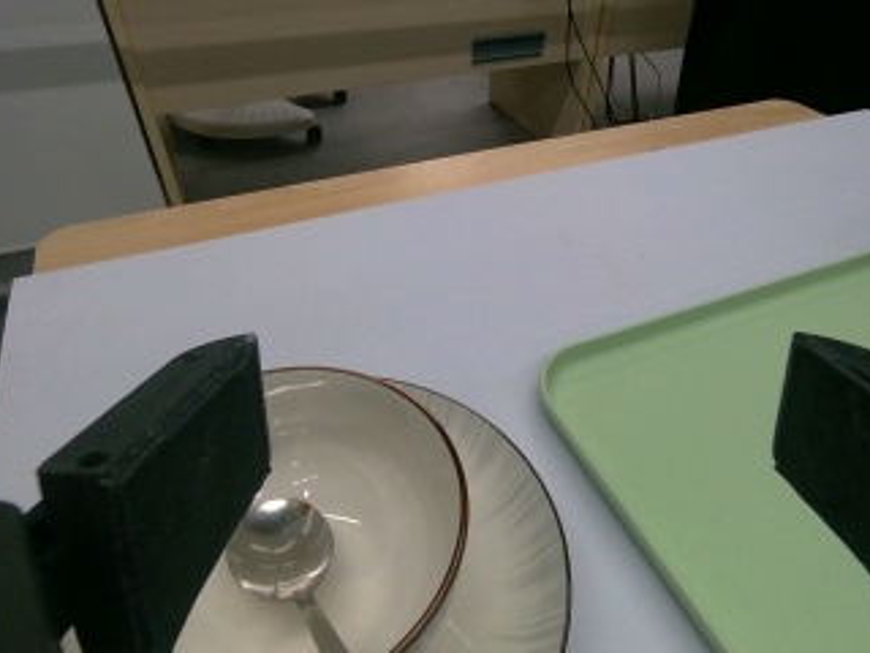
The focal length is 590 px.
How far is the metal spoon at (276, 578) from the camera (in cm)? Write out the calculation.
Physical size ≈ 3.0 cm
Edge pixels: (240, 582), (323, 574)
Apparent size = √((323 - 240)² + (582 - 574)²) = 83 px
Distance = focal length · physical size / apparent size = 590 · 3.0 / 83 = 21.3 cm
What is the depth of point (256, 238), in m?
0.41
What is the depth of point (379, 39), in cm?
136.2
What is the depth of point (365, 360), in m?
0.32
